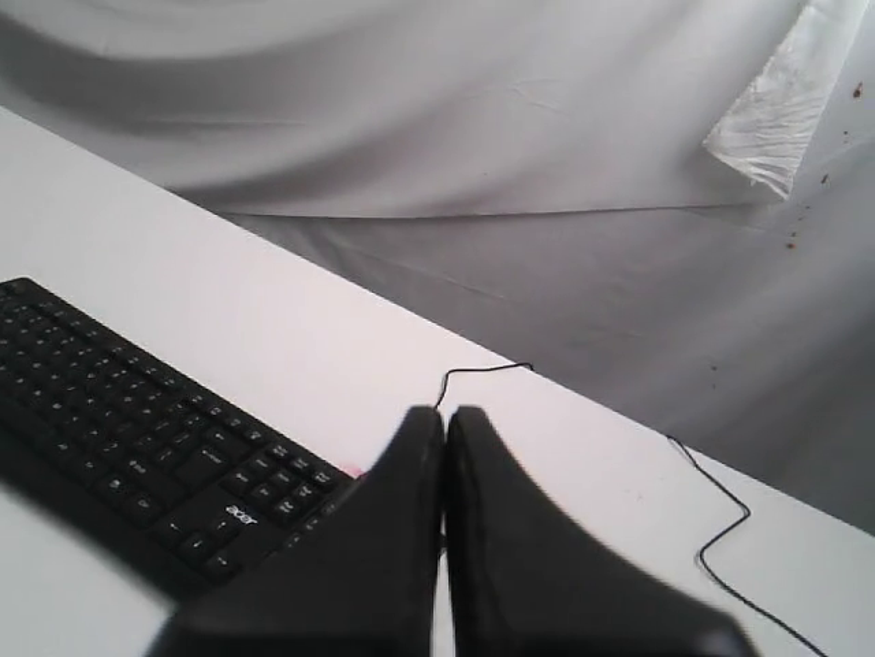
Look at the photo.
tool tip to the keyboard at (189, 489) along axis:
265 millimetres
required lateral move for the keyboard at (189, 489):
left
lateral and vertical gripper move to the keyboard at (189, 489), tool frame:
left 157 millimetres, then down 190 millimetres
